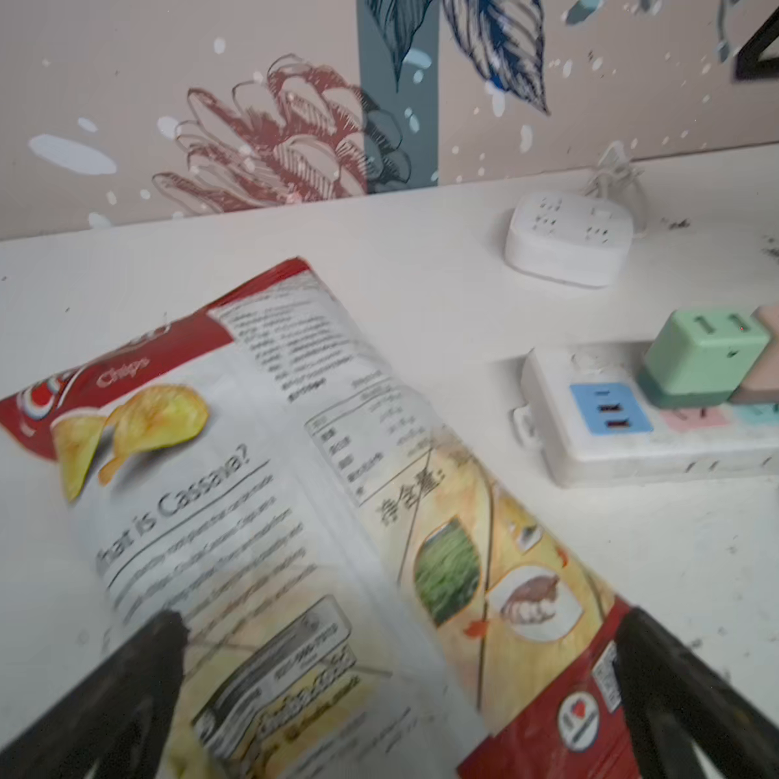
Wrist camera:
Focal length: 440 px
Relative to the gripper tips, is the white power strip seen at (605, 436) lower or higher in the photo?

higher

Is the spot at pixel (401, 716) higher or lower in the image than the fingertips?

lower

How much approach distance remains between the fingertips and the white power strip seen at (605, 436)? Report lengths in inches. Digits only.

4.9

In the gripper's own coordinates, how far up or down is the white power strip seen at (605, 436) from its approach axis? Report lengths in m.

down 0.036

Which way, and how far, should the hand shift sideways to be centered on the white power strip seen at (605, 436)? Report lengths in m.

right 0.108

